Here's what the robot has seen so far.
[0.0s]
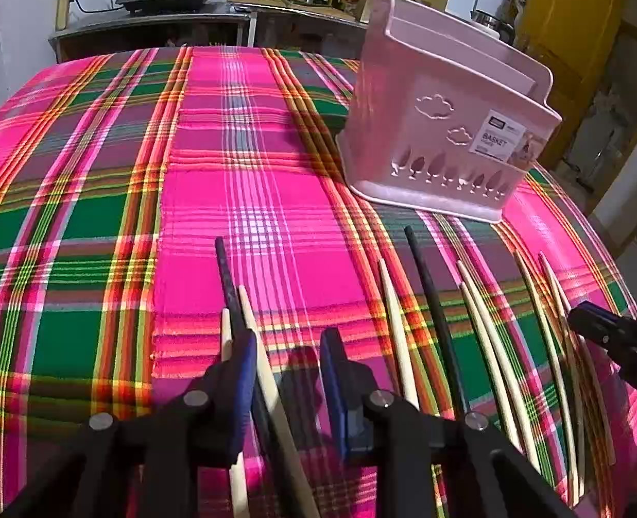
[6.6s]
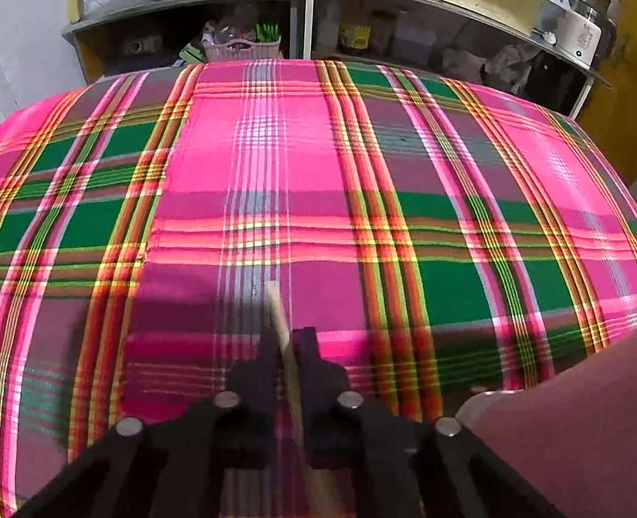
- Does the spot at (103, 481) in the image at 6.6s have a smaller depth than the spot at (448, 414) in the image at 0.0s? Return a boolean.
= true
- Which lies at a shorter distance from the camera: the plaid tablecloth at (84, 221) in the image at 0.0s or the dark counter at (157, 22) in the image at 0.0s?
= plaid tablecloth
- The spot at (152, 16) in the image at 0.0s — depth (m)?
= 0.688
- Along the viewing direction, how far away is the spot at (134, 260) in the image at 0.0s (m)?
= 0.142
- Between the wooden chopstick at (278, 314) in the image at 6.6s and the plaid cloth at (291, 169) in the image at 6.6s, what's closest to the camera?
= wooden chopstick
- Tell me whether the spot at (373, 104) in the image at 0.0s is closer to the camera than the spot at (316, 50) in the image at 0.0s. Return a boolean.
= true
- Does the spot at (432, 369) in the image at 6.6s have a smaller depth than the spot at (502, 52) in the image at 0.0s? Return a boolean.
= true
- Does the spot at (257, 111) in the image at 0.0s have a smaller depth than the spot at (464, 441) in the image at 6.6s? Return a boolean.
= false
